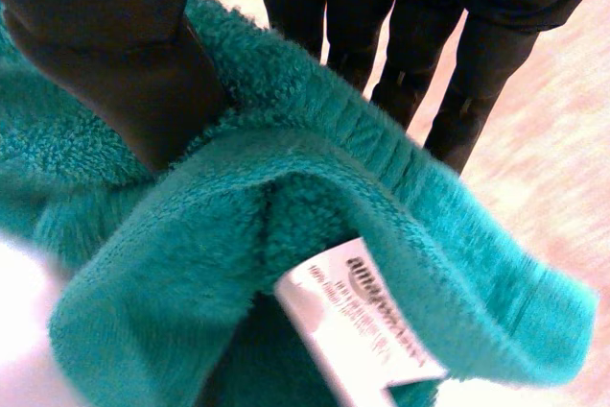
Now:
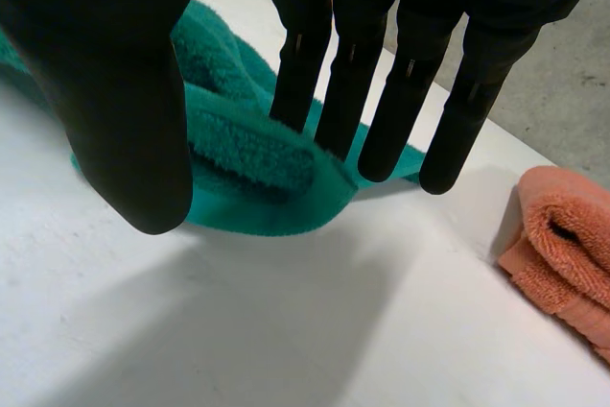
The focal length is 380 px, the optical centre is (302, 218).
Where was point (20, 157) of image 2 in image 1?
out of view
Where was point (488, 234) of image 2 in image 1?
out of view
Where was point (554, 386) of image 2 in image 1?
out of view
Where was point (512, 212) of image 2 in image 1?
out of view
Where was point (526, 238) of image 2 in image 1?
out of view
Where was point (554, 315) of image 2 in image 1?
out of view
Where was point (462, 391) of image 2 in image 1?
out of view
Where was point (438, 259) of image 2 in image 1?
out of view
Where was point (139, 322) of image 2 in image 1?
out of view
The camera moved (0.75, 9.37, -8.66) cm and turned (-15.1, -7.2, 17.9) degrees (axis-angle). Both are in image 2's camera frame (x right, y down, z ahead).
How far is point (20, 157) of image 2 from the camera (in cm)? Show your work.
Match in image 1: out of view, so can't triangulate
Depth: about 15.4 cm
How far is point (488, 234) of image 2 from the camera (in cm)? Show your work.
Match in image 1: out of view, so can't triangulate
Depth: about 28.0 cm
